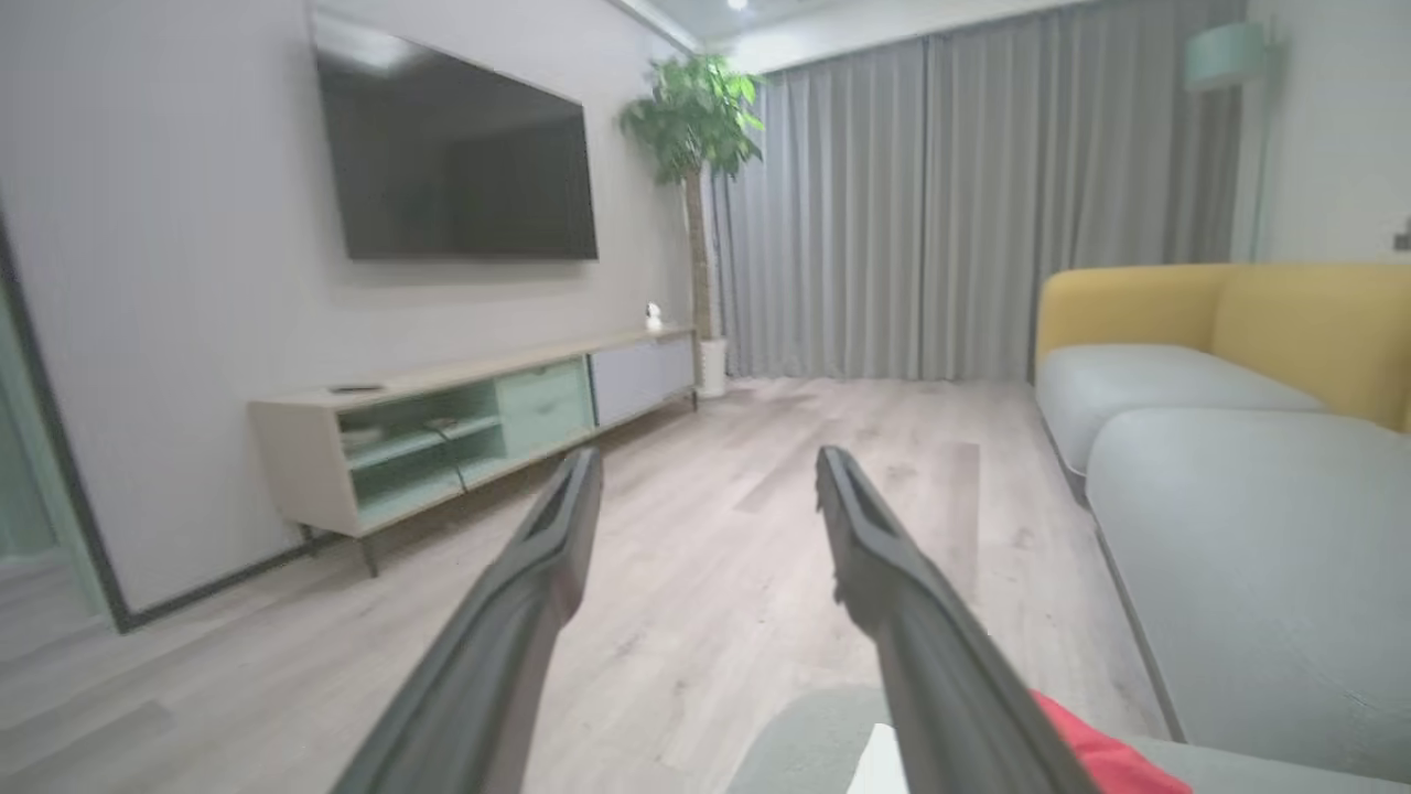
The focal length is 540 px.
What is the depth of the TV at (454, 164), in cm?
192.5
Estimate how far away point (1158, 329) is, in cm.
225.9
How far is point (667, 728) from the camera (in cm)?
93.4
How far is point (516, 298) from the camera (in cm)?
235.4
